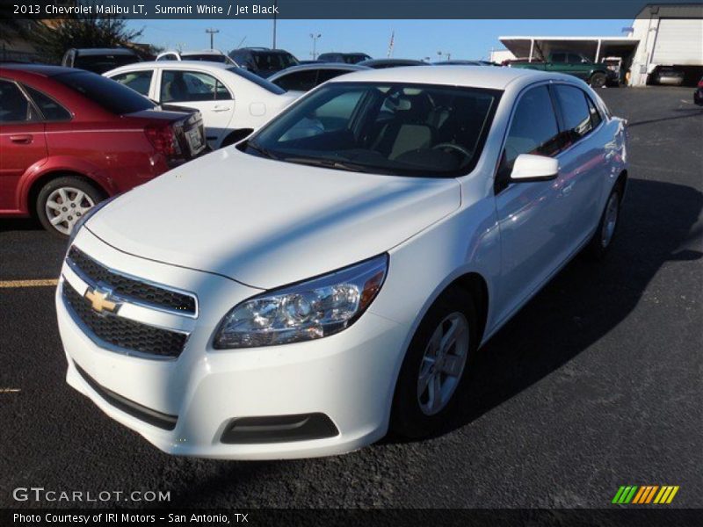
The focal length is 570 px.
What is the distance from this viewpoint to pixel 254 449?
2.17m

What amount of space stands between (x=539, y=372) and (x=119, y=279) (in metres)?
2.29

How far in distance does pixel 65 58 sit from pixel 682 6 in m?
33.3

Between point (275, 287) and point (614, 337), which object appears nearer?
point (275, 287)

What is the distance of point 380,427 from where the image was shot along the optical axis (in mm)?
2285

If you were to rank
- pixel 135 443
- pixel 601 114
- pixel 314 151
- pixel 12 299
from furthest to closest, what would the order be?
pixel 601 114 → pixel 12 299 → pixel 314 151 → pixel 135 443

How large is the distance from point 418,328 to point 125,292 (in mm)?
1155

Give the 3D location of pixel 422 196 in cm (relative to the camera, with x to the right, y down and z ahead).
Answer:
(33, -31, 266)

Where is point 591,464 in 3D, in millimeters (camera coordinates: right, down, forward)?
(1065, 890, 2533)

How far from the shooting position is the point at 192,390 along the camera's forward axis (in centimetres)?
208

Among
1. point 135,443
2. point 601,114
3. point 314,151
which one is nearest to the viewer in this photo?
point 135,443

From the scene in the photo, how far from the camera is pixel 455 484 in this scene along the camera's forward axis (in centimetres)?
241

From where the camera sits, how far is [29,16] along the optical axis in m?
29.6

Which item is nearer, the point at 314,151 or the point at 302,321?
the point at 302,321

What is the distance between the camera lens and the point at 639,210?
6.62 meters

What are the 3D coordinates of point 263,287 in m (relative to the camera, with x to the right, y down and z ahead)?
(-0.32, 0.09, 2.10)

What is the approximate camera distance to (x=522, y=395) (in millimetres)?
3025

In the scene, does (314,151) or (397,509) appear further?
(314,151)

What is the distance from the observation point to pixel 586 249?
4863mm

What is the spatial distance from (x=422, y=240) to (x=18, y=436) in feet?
6.80

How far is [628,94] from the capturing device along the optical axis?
25.7 metres

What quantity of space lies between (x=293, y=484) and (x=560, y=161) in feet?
8.41

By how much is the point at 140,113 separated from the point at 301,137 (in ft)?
7.89
